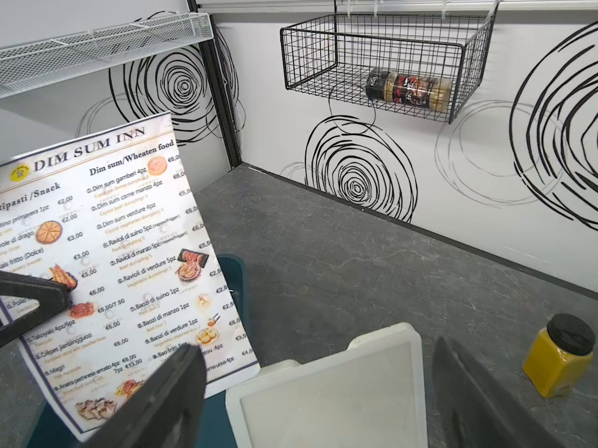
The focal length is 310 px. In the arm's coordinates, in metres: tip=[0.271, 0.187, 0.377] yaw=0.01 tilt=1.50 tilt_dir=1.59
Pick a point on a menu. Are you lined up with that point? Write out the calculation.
Menu: pixel (84, 213)
Going straight down, the gripper lands: below the picture
Gap right in the picture ≈ -0.165 m
Gap up in the picture ≈ 0.116 m
Picture right, in the arm's axes = (cos(yaw), sin(yaw)) = (cos(0.01), sin(0.01)) = (1.000, 0.010)
Picture up, in the arm's axes = (-sin(yaw), cos(yaw)) = (-0.010, 1.000)
Move = gap right * picture right + gap up * picture up = -0.165 * (1.000, 0.010) + 0.116 * (-0.010, 1.000) = (-0.166, 0.114) m
Goal = tip + move = (0.271, 0.187) + (-0.166, 0.114) = (0.105, 0.301) m
Length of the move = sqrt((-0.166)^2 + 0.114^2) = 0.201 m
Lined up (within 0.02 m)? 0.201 >= 0.02, so no
